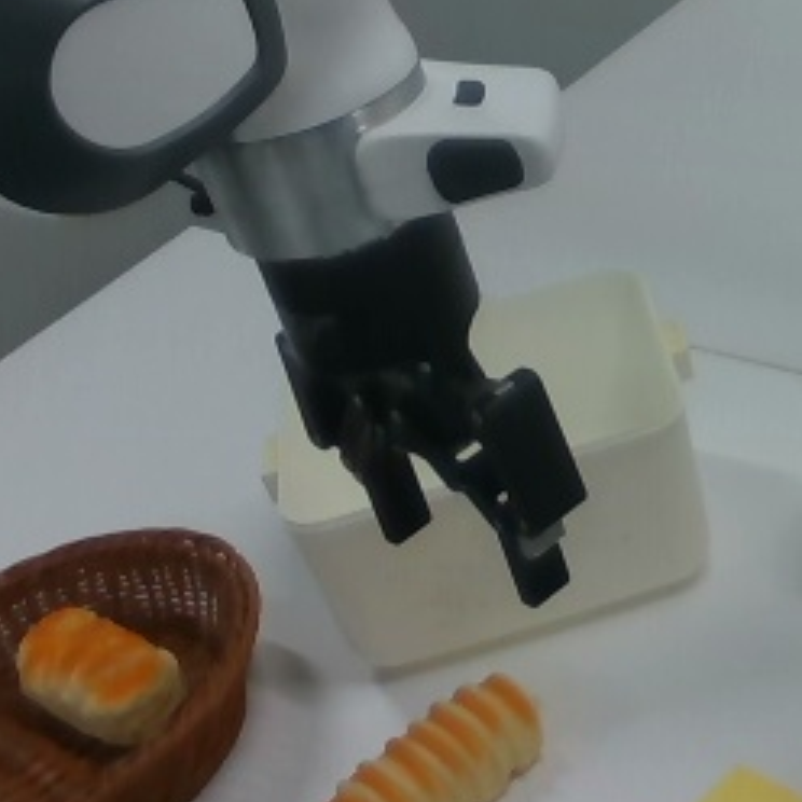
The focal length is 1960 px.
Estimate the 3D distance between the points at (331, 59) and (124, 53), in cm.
8.9
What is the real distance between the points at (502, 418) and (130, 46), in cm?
19.7
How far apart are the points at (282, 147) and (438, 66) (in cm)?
7.7
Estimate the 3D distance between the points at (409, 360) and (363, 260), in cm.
4.2
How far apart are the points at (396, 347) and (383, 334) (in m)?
0.007
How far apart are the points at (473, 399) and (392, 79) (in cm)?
12.3
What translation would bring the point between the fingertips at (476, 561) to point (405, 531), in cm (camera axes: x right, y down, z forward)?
-3.3, -0.9, 2.7
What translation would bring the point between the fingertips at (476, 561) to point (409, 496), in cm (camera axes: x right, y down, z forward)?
-3.2, -2.5, 2.5
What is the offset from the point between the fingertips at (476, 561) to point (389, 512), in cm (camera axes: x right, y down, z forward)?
-3.9, -1.8, 1.9
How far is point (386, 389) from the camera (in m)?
0.76
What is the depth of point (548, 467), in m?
0.74
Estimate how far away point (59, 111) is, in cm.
58.6
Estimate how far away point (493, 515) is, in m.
0.75
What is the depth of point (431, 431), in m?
0.75
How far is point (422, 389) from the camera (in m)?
0.74
